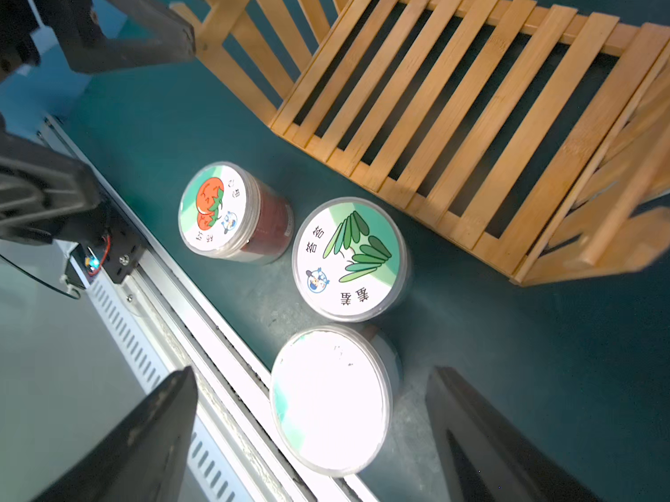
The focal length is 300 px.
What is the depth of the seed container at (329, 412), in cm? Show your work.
Actual size ≈ 8.2 cm
Opposite edges: (270, 395), (393, 406)
Apparent size = sqrt((393 - 270)^2 + (406 - 395)^2) = 123 px
Depth = focal length * actual size / apparent size = 300 * 8.2 / 123 = 20.0 cm
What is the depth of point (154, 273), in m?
0.401
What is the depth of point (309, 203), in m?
0.335
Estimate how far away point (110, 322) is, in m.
0.413
